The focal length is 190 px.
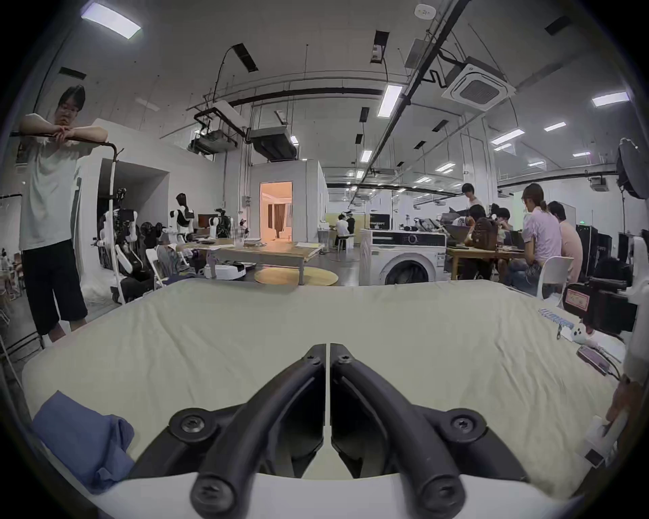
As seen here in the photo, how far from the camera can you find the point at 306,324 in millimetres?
565

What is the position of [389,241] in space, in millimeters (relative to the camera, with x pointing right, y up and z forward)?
(439, 127, 1253)

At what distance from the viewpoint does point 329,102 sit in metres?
5.015

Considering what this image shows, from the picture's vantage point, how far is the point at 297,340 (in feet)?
1.557

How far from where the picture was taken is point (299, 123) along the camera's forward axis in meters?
6.254

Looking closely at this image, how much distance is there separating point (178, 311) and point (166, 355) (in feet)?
0.938

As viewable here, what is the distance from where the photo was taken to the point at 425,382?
0.298 metres

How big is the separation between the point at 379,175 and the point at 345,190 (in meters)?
1.716

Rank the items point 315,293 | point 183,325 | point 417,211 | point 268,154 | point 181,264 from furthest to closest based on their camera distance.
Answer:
point 417,211, point 268,154, point 181,264, point 315,293, point 183,325

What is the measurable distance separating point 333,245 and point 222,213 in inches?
173.02

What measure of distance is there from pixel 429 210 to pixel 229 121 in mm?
7758

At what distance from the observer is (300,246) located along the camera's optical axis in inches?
47.82

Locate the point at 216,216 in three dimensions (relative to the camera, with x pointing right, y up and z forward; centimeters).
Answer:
(-169.6, 68.0, 266.6)

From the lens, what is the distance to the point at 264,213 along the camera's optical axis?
632.1 cm

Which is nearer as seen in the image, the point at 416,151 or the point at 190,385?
the point at 190,385

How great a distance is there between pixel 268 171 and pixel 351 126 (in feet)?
12.822

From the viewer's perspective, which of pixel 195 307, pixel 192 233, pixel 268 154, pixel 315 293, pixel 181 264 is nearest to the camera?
pixel 195 307

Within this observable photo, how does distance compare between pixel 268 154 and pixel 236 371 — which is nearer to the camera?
pixel 236 371

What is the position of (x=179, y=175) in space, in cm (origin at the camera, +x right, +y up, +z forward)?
(-363.1, 211.9, 362.2)

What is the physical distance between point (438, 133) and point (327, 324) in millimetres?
9287

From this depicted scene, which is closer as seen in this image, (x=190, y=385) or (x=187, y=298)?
(x=190, y=385)

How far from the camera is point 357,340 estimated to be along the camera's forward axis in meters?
0.475

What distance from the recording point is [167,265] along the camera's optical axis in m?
1.475
